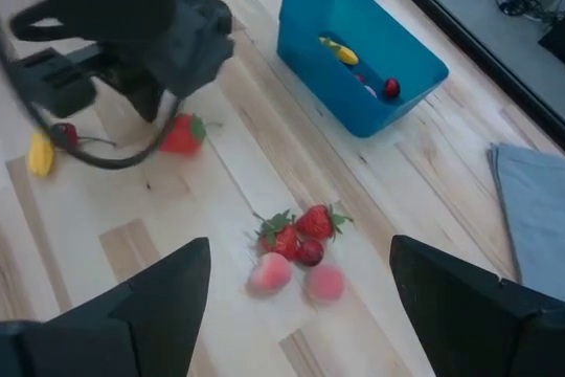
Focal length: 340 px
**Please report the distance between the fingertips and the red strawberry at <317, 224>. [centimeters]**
20.4 cm

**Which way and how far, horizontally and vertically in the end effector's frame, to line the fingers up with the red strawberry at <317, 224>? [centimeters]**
right 3.4 cm, down 8.2 cm

